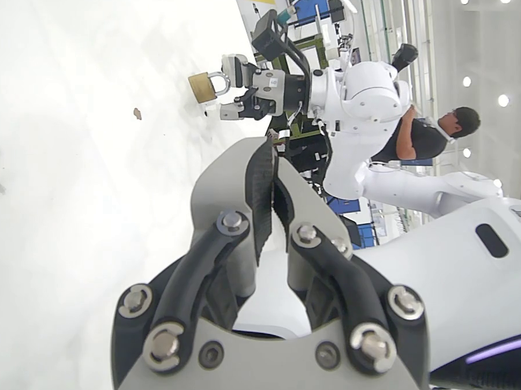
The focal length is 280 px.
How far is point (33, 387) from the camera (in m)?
0.16
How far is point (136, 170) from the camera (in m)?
0.30
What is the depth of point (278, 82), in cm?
40.8
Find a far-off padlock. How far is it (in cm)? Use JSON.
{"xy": [200, 83], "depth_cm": 43.8}
